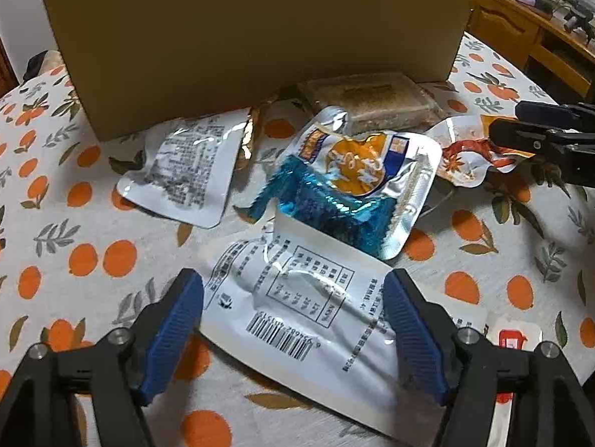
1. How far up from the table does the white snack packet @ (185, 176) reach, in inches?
0.8 inches
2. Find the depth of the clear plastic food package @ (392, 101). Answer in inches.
7.5 inches
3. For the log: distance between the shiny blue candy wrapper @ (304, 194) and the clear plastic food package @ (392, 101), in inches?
3.9 inches
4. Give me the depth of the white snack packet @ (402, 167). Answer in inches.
5.7 inches
